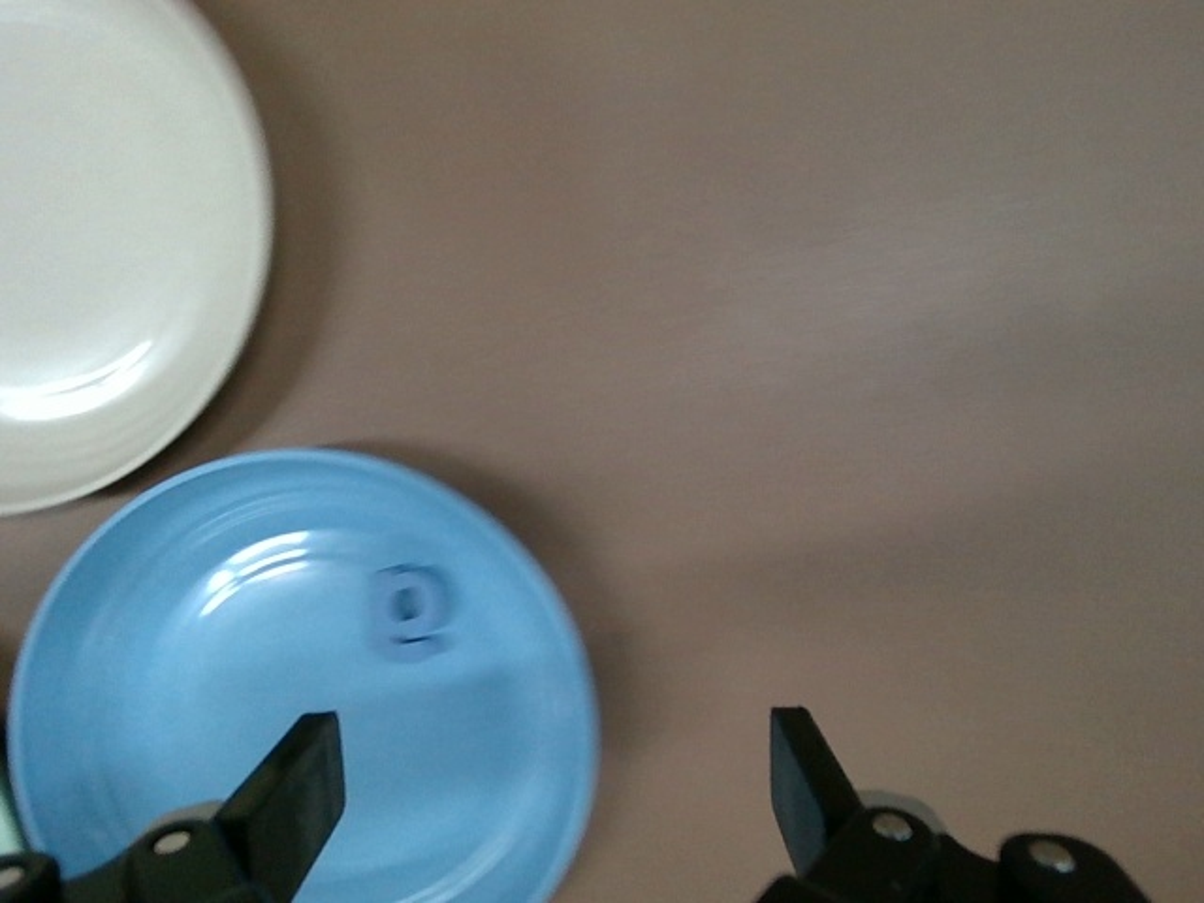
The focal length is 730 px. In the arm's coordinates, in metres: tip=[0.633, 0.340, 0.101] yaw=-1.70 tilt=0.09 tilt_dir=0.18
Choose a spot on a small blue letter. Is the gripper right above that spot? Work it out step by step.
Small blue letter: at (409, 612)
Going straight down, the gripper lands at: (581, 612)
Gap right in the picture ≈ -0.062 m
Gap up in the picture ≈ 0.002 m
Picture right, in the arm's axes = (cos(yaw), sin(yaw)) = (cos(-1.70), sin(-1.70)) = (-0.129, -0.992)
Picture up, in the arm's axes = (-sin(yaw), cos(yaw)) = (0.992, -0.129)
Move = gap right × picture right + gap up × picture up = -0.062 × (-0.129, -0.992) + 0.002 × (0.992, -0.129) = (0.010, 0.061) m
Goal = tip + move = (0.633, 0.340) + (0.010, 0.061) = (0.643, 0.401) m
Length of the move = √(0.010² + 0.061²) = 0.062 m
Lined up (within 0.02 m)? 0.062 ≥ 0.02, so no
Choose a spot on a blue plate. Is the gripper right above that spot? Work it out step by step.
Blue plate: at (172, 695)
Going straight down, the gripper lands at: (581, 612)
Gap right in the picture ≈ -0.151 m
Gap up in the picture ≈ -0.029 m
Picture right, in the arm's axes = (cos(yaw), sin(yaw)) = (cos(-1.70), sin(-1.70)) = (-0.129, -0.992)
Picture up, in the arm's axes = (-sin(yaw), cos(yaw)) = (0.992, -0.129)
Move = gap right × picture right + gap up × picture up = -0.151 × (-0.129, -0.992) + (-0.029) × (0.992, -0.129) = (-0.009, 0.154) m
Goal = tip + move = (0.633, 0.340) + (-0.009, 0.154) = (0.624, 0.494) m
Length of the move = √((-0.009)² + 0.154²) = 0.154 m
Lined up (within 0.02 m)? 0.154 ≥ 0.02, so no
